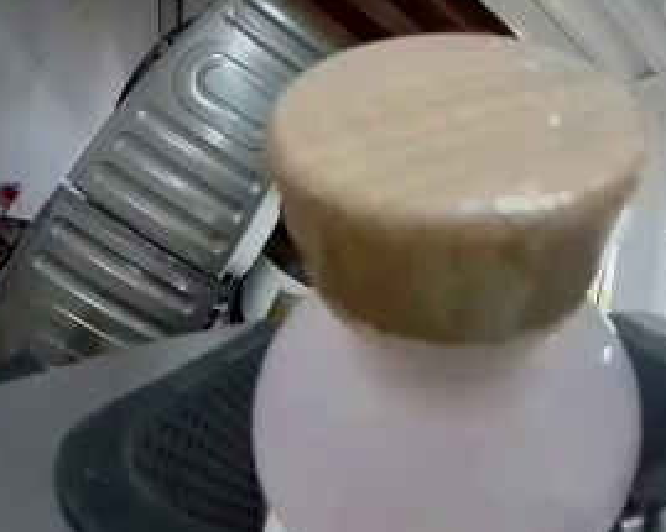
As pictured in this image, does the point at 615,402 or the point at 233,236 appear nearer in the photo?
the point at 615,402

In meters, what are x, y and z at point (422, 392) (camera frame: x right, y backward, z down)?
(0.015, -0.068, 0.023)

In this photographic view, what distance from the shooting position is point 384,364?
7.1cm

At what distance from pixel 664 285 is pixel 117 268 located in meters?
2.163

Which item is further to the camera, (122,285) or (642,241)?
(642,241)

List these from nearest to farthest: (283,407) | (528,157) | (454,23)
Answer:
(528,157) < (283,407) < (454,23)

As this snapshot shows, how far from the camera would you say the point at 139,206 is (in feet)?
3.195

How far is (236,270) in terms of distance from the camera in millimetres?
1104

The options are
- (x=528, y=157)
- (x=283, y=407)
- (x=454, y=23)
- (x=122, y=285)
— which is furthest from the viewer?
(x=454, y=23)

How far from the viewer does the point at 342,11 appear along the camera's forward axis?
5.299ft

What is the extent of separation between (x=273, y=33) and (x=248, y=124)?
0.311 metres

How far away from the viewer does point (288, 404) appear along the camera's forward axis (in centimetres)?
8.3

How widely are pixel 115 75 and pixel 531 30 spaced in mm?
3952

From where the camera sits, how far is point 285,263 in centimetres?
182.7

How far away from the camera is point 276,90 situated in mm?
1062

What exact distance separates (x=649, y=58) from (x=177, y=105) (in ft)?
7.048

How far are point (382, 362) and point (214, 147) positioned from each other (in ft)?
3.494

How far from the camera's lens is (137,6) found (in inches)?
110.07

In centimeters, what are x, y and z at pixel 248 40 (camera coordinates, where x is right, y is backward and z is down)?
(-28.9, -101.4, -65.0)

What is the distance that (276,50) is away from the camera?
104.6 centimetres

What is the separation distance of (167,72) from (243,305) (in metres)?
1.130

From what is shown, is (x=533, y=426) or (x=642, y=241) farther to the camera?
(x=642, y=241)

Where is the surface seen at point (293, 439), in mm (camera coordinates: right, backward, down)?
(-9, -81, 36)
